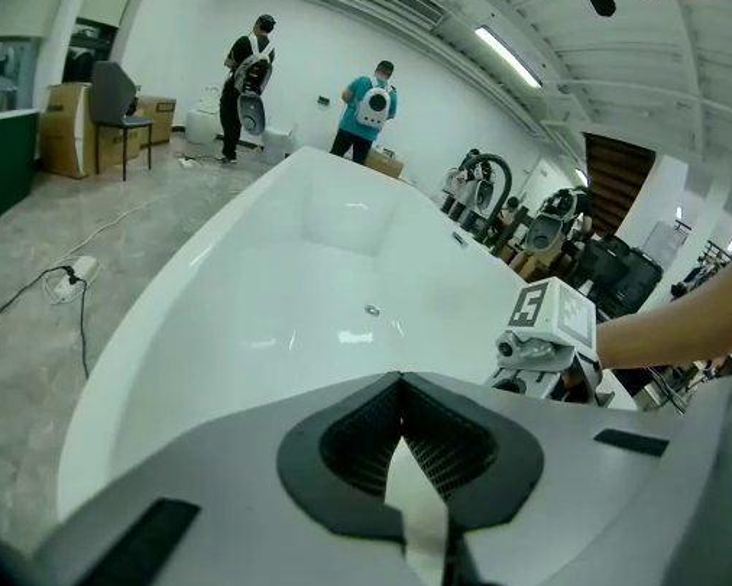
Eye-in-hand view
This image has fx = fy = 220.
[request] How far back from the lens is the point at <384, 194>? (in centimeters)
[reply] The z-distance from the camera to the point at <384, 194> is 119 centimeters.
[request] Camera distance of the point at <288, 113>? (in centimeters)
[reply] The distance between the camera and the point at <288, 113> comes out to 255 centimeters.
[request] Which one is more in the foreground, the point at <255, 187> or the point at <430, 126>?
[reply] Of the point at <255, 187> and the point at <430, 126>, nearest the camera position is the point at <255, 187>.
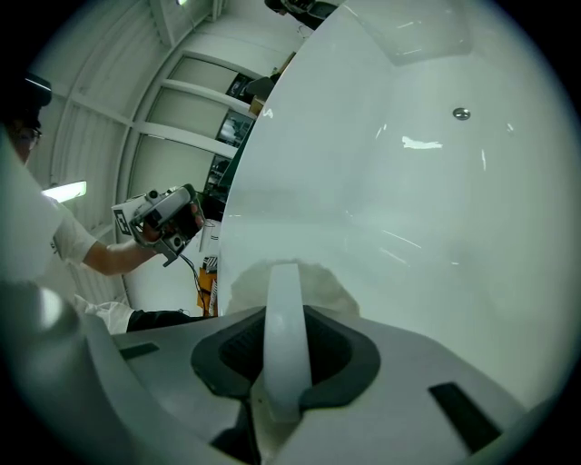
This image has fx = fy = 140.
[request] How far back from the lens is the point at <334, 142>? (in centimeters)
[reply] The z-distance from the camera to the point at <334, 142> is 46 centimeters.
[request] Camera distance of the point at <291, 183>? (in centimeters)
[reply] The distance between the camera and the point at <291, 183> comes out to 48 centimeters.
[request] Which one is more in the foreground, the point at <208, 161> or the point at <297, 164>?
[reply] Of the point at <208, 161> and the point at <297, 164>, nearest the camera position is the point at <297, 164>.
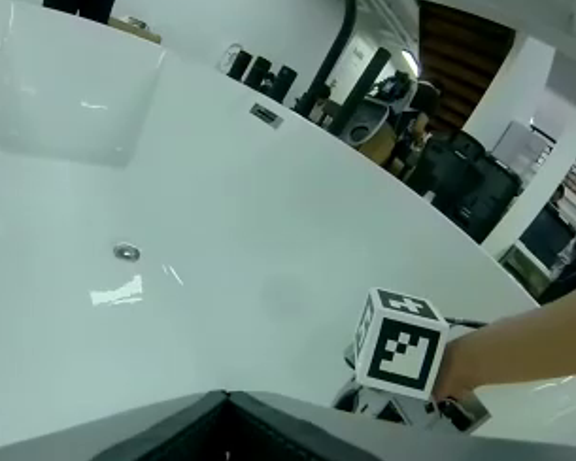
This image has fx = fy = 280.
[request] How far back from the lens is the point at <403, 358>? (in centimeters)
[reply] The z-distance from the camera to the point at <403, 358> is 22 centimeters.
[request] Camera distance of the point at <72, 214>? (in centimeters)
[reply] The distance between the camera and the point at <72, 214> comes out to 58 centimeters.
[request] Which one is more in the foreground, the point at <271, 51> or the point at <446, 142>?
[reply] Of the point at <271, 51> and the point at <446, 142>, nearest the camera position is the point at <446, 142>.
